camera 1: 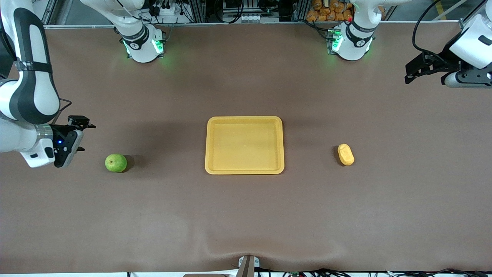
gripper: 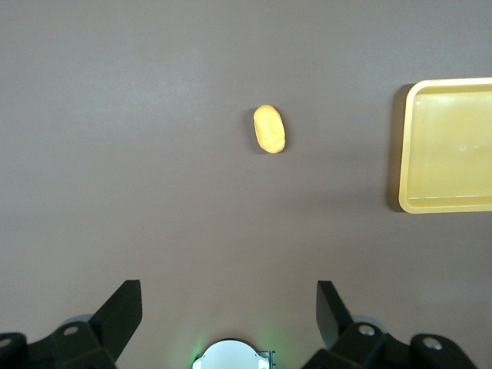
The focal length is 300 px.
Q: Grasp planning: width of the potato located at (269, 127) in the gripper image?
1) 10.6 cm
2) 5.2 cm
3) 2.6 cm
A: 2
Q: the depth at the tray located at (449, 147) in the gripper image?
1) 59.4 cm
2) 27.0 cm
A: 1
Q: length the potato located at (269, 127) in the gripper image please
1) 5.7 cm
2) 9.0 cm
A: 2
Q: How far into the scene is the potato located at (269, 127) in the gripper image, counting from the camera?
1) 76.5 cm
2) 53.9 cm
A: 2
